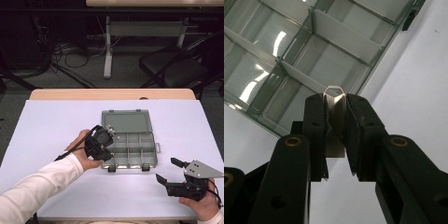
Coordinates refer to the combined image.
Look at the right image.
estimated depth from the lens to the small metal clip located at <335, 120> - 0.10 m.
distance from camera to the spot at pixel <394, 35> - 0.16 m.
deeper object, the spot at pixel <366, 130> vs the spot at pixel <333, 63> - The spot at pixel <333, 63>.
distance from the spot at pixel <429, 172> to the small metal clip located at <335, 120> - 0.05 m.
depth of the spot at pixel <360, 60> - 0.20 m.
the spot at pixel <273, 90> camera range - 0.18 m.
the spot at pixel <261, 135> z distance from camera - 0.19 m.
